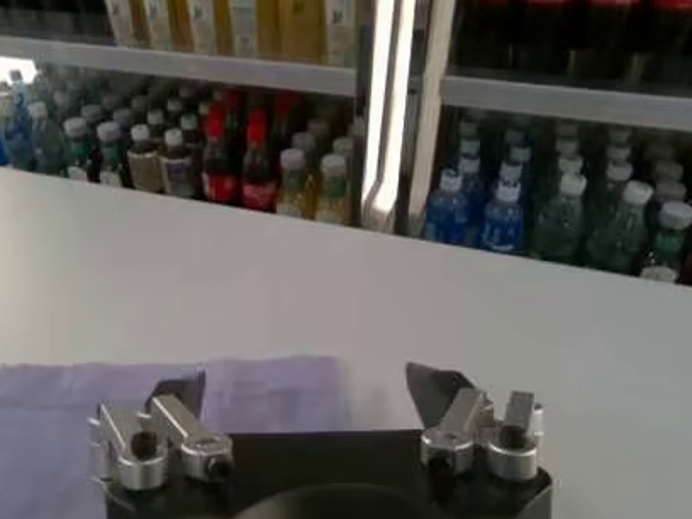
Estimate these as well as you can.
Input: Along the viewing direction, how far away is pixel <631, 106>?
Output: About 28.1 inches from the camera.
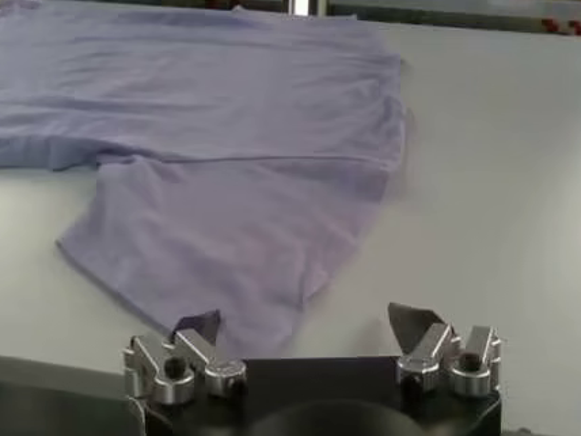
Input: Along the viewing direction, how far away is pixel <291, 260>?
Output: About 11.1 inches from the camera.
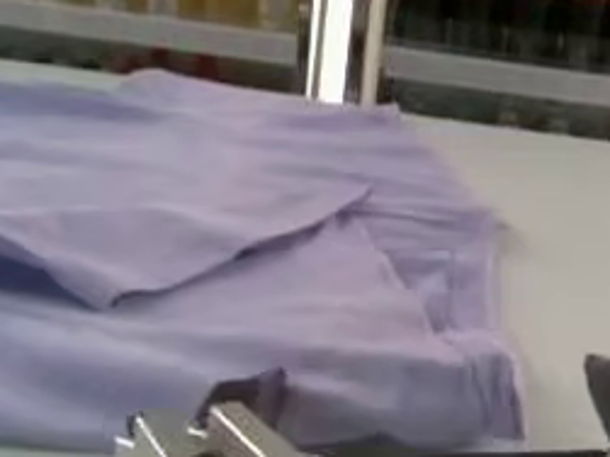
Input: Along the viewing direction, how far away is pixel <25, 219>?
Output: About 13.1 inches from the camera.
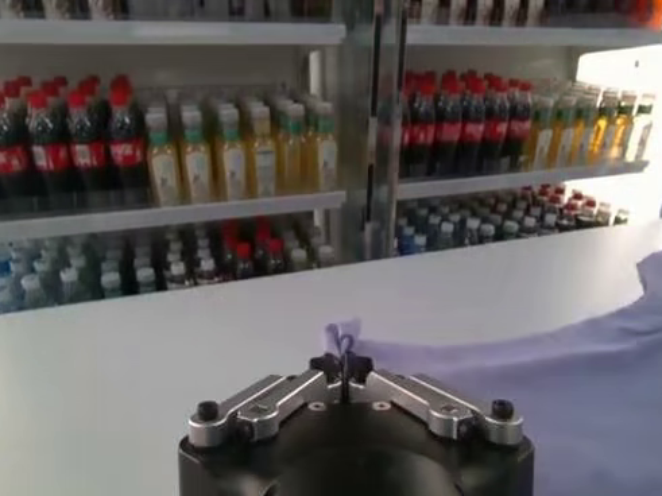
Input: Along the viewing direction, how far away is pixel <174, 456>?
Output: About 11.2 inches from the camera.
